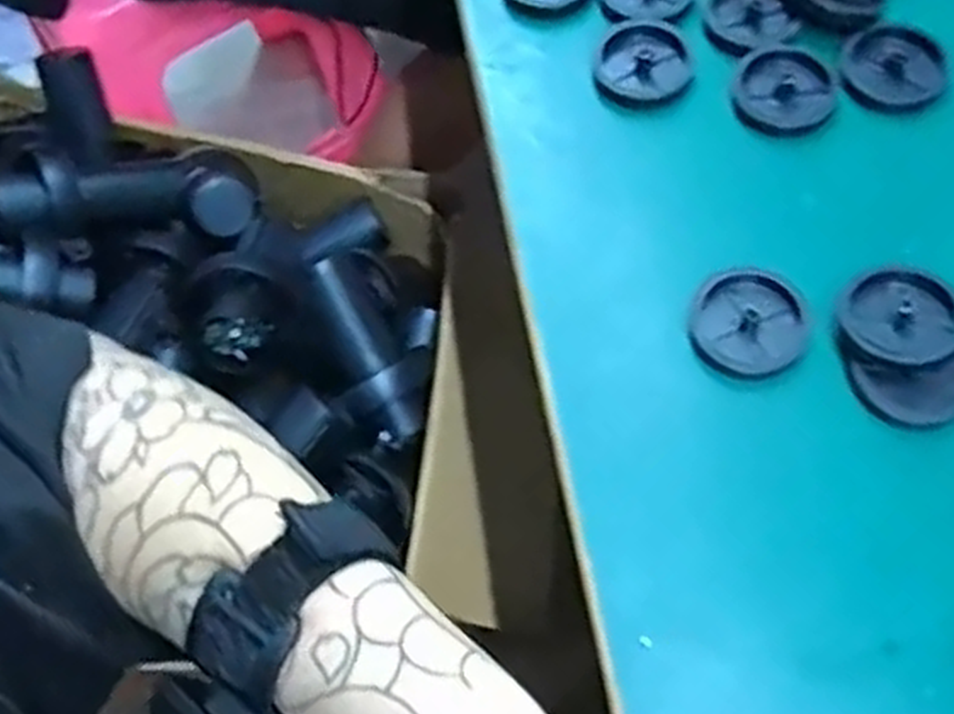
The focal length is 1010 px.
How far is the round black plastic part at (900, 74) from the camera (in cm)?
52.3
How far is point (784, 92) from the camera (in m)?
0.519
